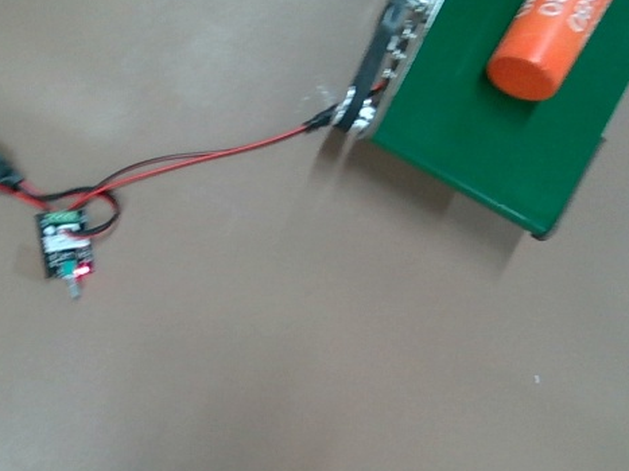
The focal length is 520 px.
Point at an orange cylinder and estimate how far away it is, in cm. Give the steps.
Pixel: (565, 6)
Opposite edges: (521, 6), (584, 44)
Apparent size = sqrt((584 - 521)^2 + (44 - 6)^2) = 74 px
Real size: about 4.7 cm
Distance = focal length * real size / apparent size = 520 * 4.7 / 74 = 33.0 cm
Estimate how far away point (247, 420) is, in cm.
43.9
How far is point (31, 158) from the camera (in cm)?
38.7
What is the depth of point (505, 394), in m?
0.465
